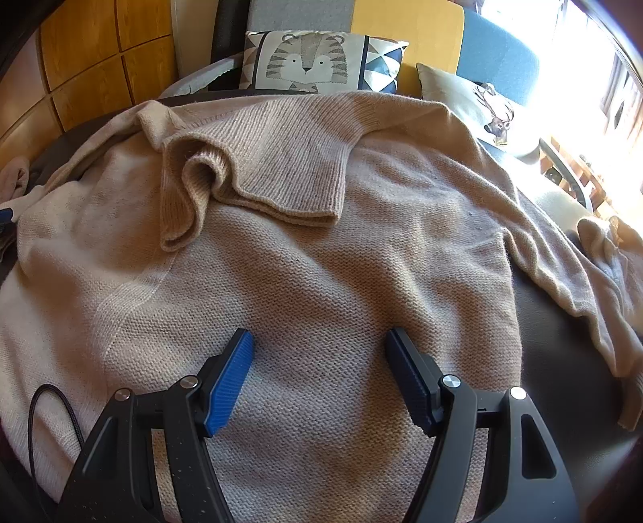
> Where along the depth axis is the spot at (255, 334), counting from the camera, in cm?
11.4
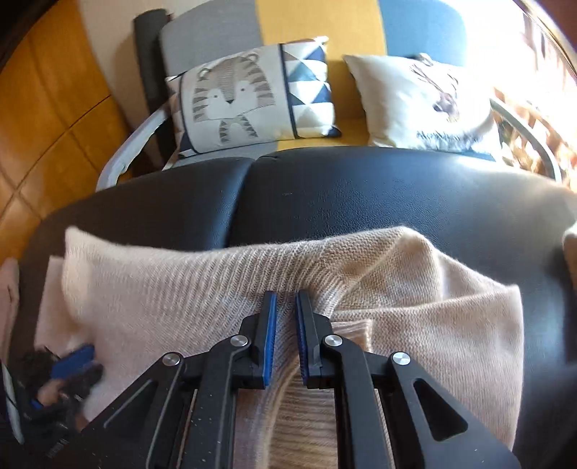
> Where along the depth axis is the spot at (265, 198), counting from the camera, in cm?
21.4
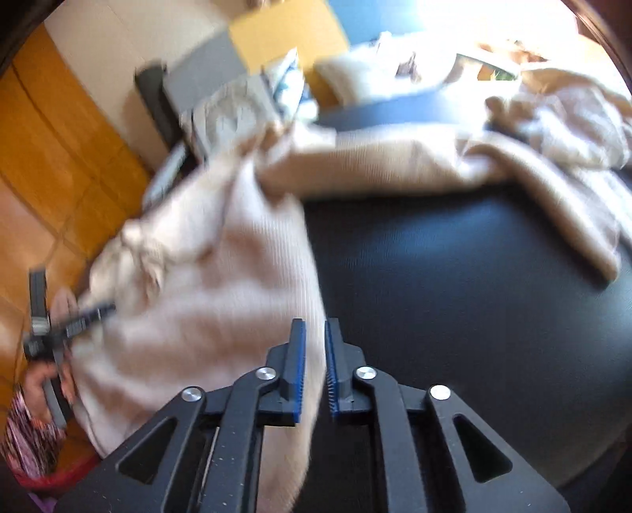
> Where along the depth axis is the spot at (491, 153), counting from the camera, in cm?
16.0
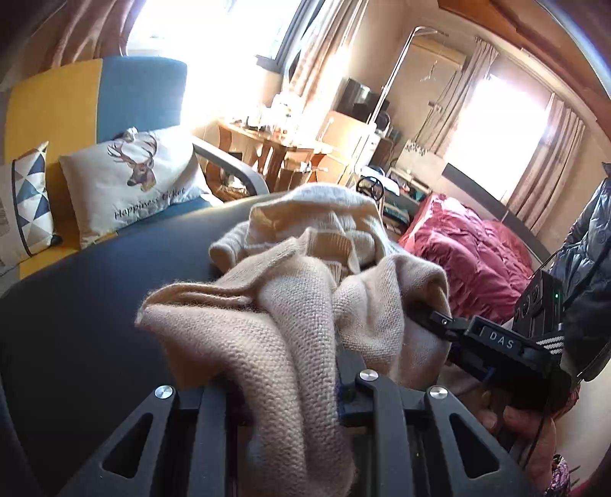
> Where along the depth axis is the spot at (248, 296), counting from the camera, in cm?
11.5
